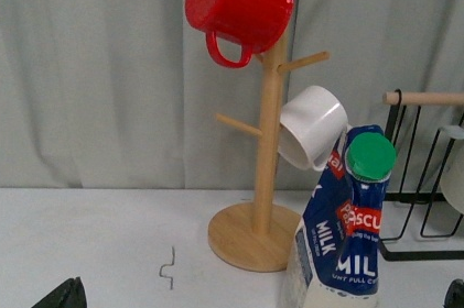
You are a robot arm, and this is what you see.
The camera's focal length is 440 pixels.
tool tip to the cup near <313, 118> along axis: 36 centimetres
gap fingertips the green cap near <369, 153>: 21 centimetres
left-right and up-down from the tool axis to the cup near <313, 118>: 9 centimetres right / 9 centimetres down
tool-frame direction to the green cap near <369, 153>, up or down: down
